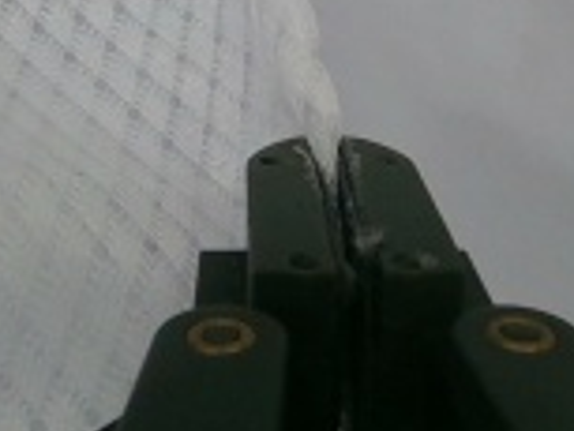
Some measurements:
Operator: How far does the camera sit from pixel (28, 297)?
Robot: The depth is 5.2 inches.
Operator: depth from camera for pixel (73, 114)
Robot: About 5.8 inches from the camera.
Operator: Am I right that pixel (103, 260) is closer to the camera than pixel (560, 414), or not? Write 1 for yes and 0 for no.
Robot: 0
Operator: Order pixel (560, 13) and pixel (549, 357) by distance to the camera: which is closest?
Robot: Closer: pixel (549, 357)
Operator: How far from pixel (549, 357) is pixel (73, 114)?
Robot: About 4.1 inches apart.
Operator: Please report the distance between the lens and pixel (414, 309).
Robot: About 3.0 inches.
